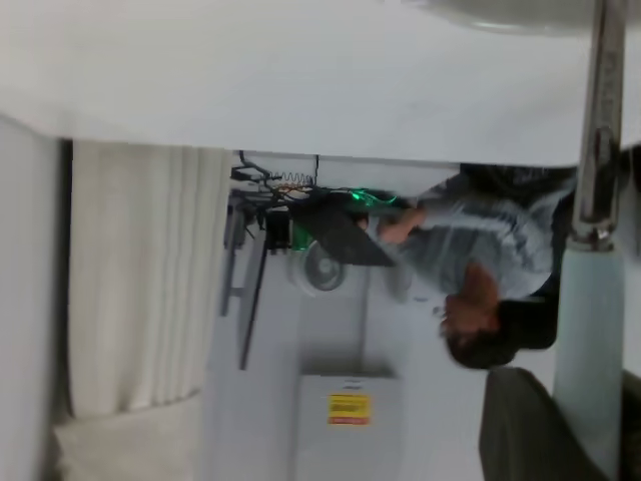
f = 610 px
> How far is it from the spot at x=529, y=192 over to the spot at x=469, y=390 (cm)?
168.8 cm
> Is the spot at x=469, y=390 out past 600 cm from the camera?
no
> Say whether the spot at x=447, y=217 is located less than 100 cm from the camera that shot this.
no
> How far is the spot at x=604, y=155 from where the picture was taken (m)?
0.108 m
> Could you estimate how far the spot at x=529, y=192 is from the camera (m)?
1.841 m
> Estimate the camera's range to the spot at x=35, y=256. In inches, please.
26.1 in
